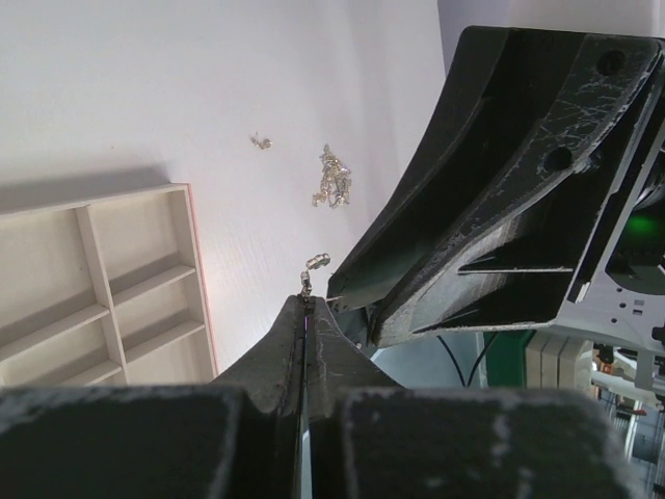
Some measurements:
Q: Which has the larger distance to the camera, the surface at (264, 129) or the surface at (297, 341)?
A: The more distant is the surface at (264, 129).
Q: How much distance separates the camera from the surface at (514, 157) (centimeters)?
A: It's roughly 15.1 centimeters from the lens.
Q: Of the surface at (369, 279) and the surface at (224, 162), which sits deeper in the scene?
A: The surface at (224, 162) is the more distant one.
Q: What is the depth value of the surface at (120, 395) (centimeters)?
A: Maybe 3.3 centimeters.
Q: Does the surface at (181, 209) fall at a range of less than 84 centimeters from the camera? (yes/no)
A: Yes.
